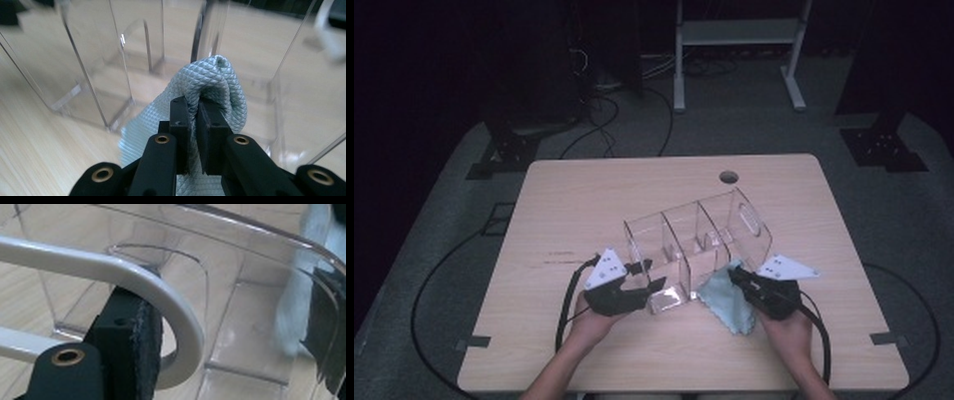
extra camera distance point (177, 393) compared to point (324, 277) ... 13 centimeters
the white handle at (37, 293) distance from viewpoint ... 27 centimeters
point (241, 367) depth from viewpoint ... 22 centimeters
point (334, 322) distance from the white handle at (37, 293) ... 23 centimeters
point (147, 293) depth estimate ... 8 centimeters
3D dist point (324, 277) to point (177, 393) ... 15 centimeters
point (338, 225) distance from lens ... 21 centimeters
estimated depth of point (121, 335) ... 7 centimeters
